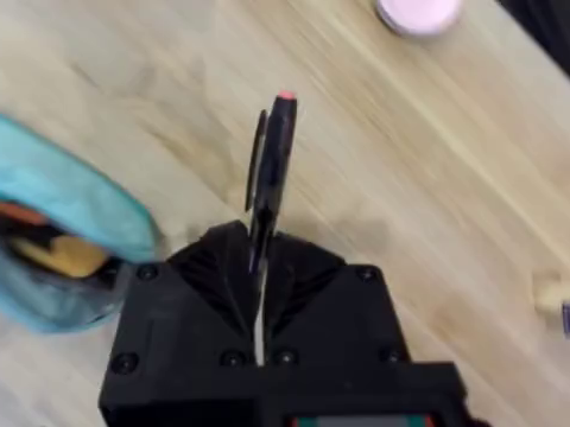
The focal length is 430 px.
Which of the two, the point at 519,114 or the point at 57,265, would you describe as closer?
the point at 57,265

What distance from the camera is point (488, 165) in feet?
1.38

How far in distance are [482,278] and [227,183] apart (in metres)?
0.25

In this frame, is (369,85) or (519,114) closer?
(369,85)

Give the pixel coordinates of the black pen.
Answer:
(271, 178)

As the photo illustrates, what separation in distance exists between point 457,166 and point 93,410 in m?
0.38

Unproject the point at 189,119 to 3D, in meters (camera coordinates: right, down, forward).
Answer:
(-0.081, -0.080, 0.361)

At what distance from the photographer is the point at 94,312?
0.966 ft

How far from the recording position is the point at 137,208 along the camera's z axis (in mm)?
327

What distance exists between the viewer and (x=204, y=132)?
364 mm

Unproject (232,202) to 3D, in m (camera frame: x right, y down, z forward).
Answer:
(-0.046, -0.010, 0.370)

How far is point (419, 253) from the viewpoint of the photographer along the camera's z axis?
0.41 m

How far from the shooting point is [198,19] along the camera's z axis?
14.23 inches

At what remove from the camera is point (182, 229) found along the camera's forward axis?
361 mm

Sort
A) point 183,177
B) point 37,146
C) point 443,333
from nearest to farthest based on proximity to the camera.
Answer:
point 37,146 → point 183,177 → point 443,333

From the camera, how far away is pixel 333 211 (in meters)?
0.39

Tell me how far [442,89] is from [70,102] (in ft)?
1.07

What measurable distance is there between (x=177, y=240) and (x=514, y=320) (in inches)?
12.71
